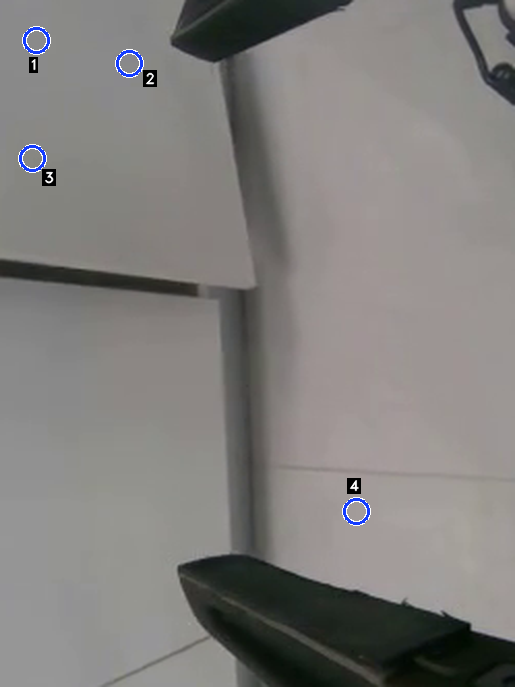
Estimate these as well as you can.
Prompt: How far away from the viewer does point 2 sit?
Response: 0.758 m.

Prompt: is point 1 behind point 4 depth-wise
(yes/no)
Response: No.

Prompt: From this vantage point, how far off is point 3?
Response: 0.644 m.

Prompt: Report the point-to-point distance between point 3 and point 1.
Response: 0.118 m.

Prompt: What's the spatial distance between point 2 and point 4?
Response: 0.579 m.

